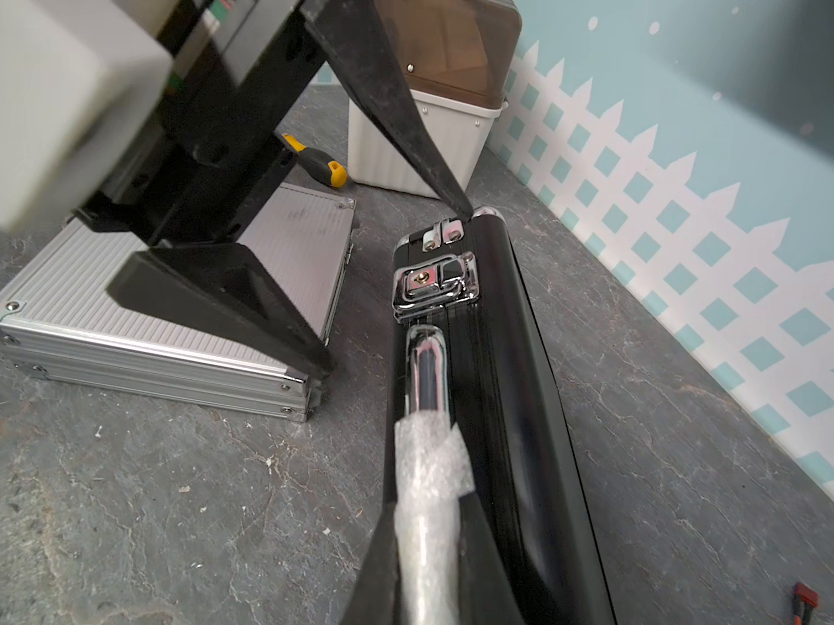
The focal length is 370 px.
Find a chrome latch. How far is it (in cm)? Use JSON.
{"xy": [439, 284], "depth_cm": 16.9}
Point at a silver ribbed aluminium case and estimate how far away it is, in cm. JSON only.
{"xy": [68, 337], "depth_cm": 23.9}
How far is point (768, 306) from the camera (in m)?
0.426
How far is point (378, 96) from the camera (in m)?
0.116
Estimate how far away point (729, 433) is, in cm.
40.4
